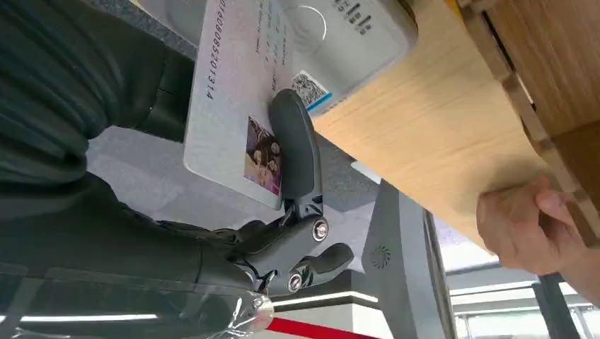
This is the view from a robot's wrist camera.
**Question:** How long would a straight line from the spot at pixel <381, 260> to the sensor at <340, 36> be? In cm, please. Reply in plain English.
**Answer:** distance from the spot at pixel <381, 260> to the sensor at <340, 36> is roughly 122 centimetres

**Question:** Is the camera more than 19 centimetres away from the sensor at <340, 36>? Reply YES or NO.
**Answer:** NO.

**Question:** Is it the case that the spot at pixel <455, 183> lies farther from the camera than the spot at pixel <381, 260>? Reply YES or NO.
**Answer:** NO.

**Question:** Can you tell how far the spot at pixel <313, 30> is from the camera? In cm, please. Reply in plain English.
**Answer:** By my estimate, the spot at pixel <313, 30> is 15 centimetres from the camera.

**Question:** Is the spot at pixel <385, 228> at a shallower depth than the spot at pixel <189, 198>? Reply YES or NO.
**Answer:** YES.

